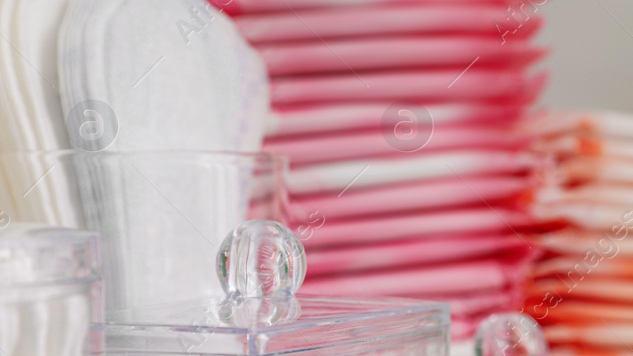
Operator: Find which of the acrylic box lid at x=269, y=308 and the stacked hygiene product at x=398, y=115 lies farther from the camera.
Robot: The stacked hygiene product
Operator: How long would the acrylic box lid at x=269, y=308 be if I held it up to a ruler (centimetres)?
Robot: Around 8.6 centimeters
